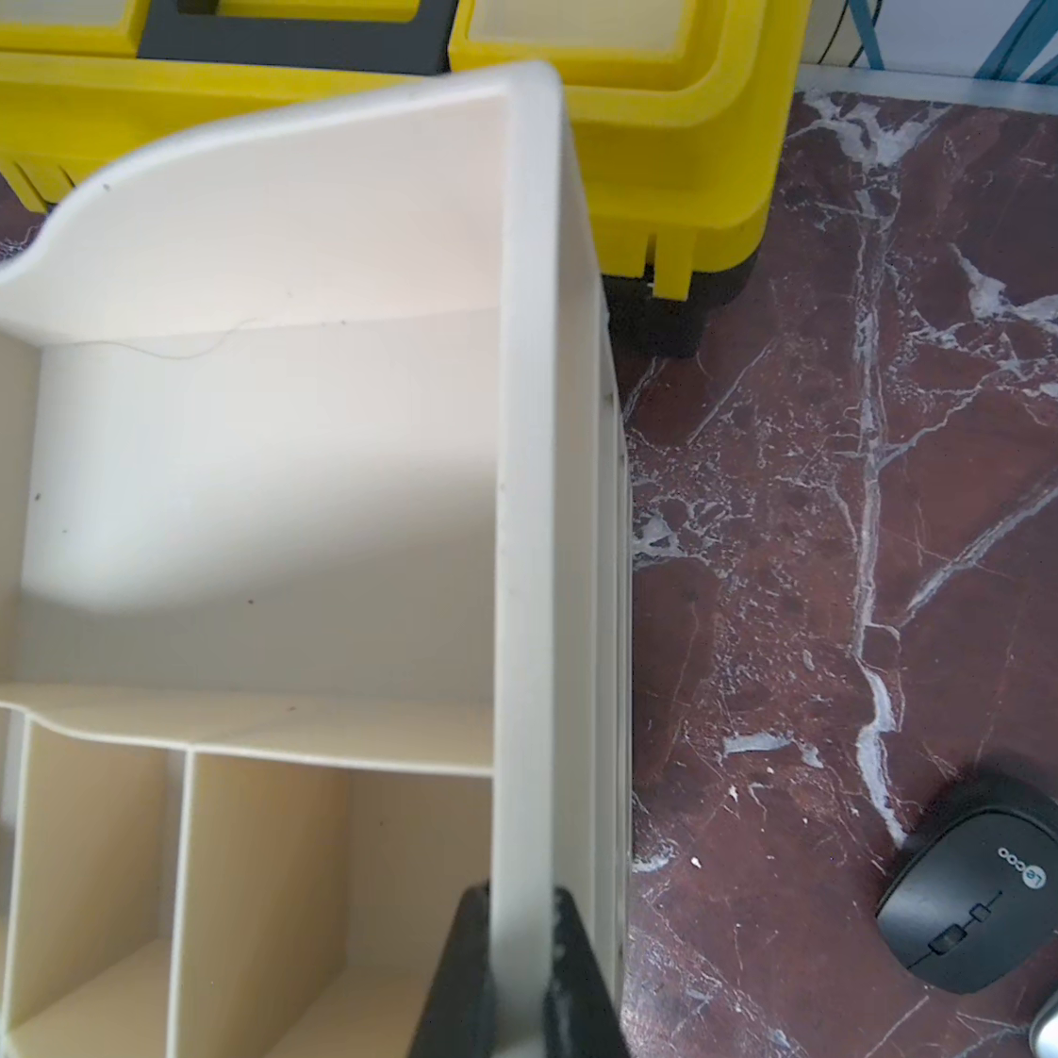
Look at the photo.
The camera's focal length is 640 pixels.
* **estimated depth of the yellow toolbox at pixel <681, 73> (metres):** 0.198
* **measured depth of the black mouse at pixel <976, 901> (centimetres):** 29.0
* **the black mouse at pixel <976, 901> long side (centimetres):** 10.0
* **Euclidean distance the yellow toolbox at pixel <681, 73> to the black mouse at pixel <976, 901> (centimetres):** 34.1
